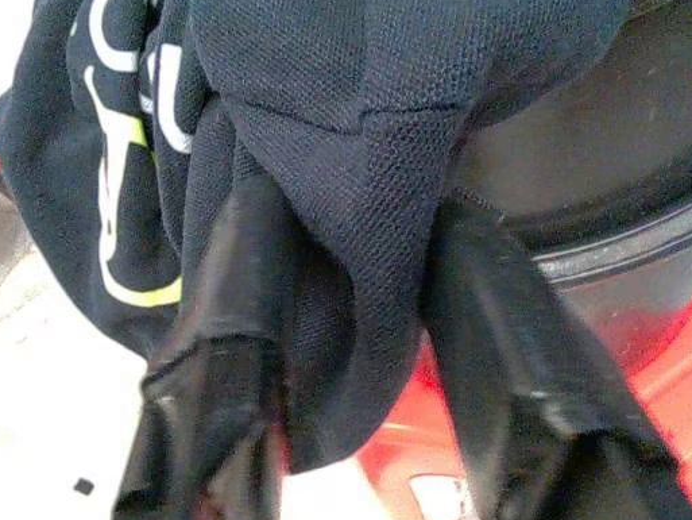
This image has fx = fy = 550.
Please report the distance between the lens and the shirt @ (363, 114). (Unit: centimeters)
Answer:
Looks like 7.9 centimeters.
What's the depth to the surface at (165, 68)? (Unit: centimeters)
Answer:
Close to 12.0 centimeters.
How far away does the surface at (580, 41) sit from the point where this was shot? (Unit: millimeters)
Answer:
Looks like 85 millimeters.
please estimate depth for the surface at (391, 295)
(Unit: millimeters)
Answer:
Its depth is about 84 millimeters.
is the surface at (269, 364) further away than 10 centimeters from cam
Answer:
No.
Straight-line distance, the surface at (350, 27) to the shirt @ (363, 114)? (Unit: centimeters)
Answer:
It comes to 1.5 centimeters.
